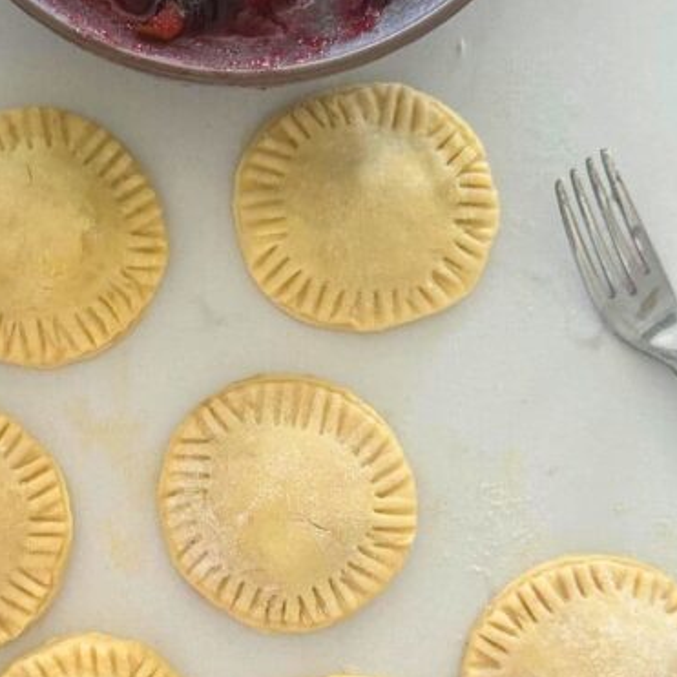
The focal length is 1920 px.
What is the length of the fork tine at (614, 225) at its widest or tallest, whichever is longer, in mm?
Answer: 42
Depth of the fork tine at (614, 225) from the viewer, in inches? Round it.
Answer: 23
